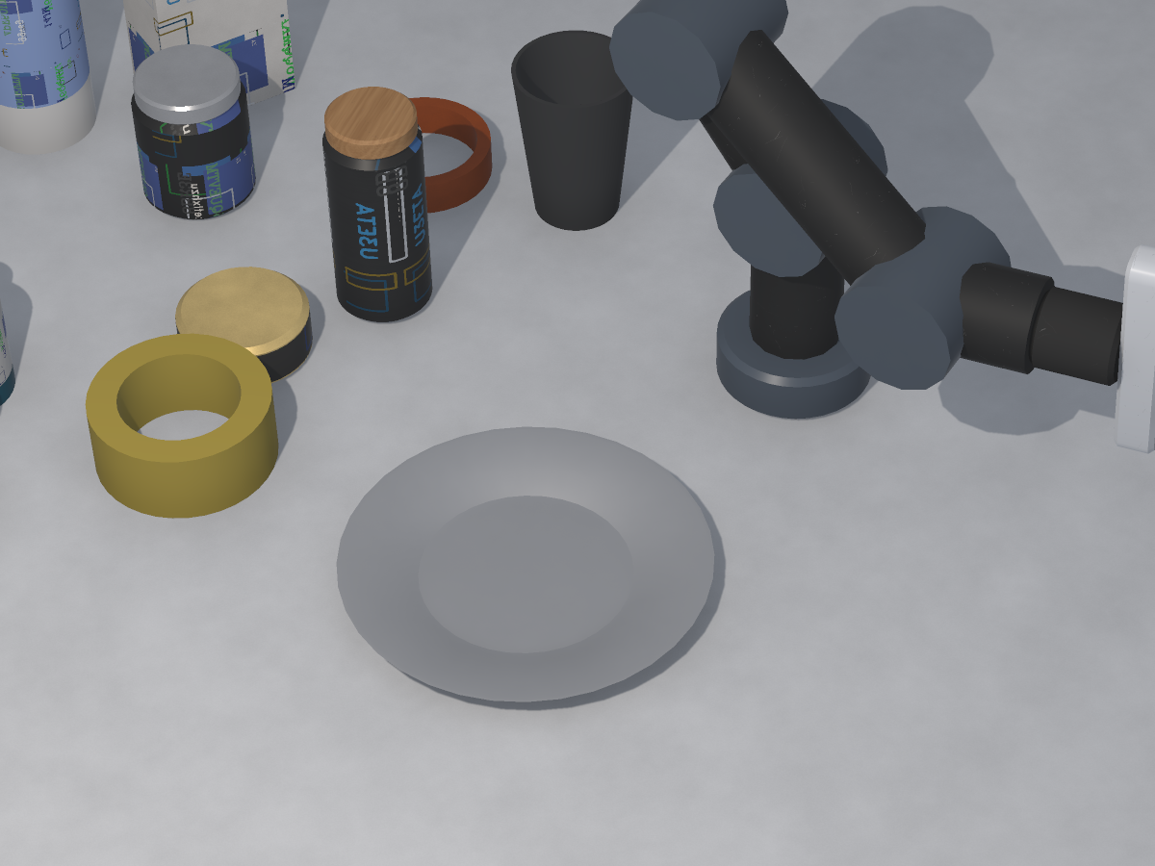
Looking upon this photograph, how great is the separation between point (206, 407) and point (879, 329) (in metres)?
0.441

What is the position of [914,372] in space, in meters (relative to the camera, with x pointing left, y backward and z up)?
(-0.195, -1.881, 0.035)

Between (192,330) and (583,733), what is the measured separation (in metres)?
0.392

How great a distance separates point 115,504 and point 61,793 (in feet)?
0.742

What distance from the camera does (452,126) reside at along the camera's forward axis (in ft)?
7.297

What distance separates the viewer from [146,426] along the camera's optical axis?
2.034 m

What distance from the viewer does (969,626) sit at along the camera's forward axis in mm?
1901

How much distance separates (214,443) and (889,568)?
1.349ft

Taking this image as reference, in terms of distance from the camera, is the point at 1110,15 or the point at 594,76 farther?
the point at 1110,15

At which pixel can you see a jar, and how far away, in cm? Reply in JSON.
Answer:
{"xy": [192, 132], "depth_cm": 211.7}

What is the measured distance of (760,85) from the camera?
188.6 cm

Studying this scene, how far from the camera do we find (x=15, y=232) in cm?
216.9

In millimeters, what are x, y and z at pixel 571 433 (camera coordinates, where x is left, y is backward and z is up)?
(4, -1999, 0)

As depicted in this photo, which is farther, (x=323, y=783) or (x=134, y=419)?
(x=134, y=419)

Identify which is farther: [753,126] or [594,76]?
[594,76]

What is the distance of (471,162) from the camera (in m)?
2.175

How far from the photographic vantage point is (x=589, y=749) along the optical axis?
1.840 meters

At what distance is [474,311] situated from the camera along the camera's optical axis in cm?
210.4
